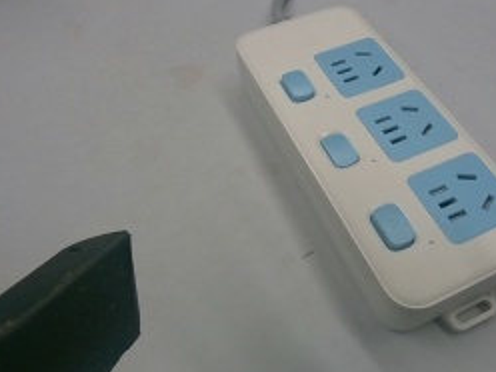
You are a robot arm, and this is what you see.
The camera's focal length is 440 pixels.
Query: need width of the small blue switch at pixel (389,223)
In centimeters, please.
Result: Approx. 1.3 cm.
